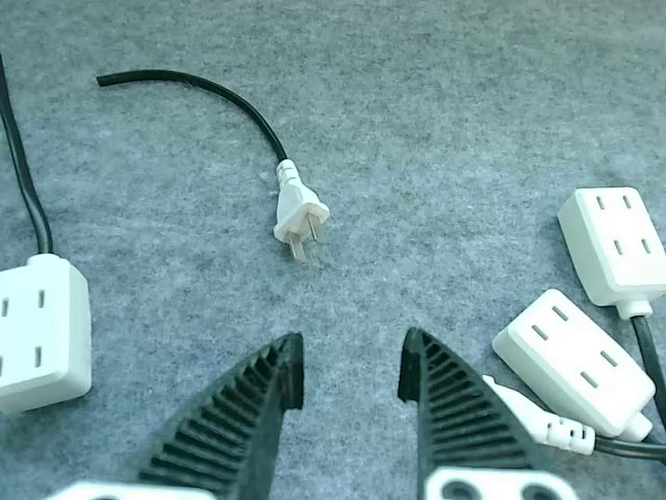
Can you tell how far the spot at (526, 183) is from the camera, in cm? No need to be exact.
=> The spot at (526, 183) has a depth from the camera of 23 centimeters.
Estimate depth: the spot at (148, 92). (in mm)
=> The spot at (148, 92) is at a depth of 238 millimeters.
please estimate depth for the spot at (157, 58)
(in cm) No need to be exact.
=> The spot at (157, 58) has a depth from the camera of 25 centimeters.
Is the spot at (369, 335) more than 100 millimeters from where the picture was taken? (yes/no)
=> Yes
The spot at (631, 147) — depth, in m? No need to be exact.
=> The camera is separated from the spot at (631, 147) by 0.25 meters.
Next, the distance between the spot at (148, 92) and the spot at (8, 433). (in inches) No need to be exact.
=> A string stretched from the spot at (148, 92) to the spot at (8, 433) would measure 6 inches.
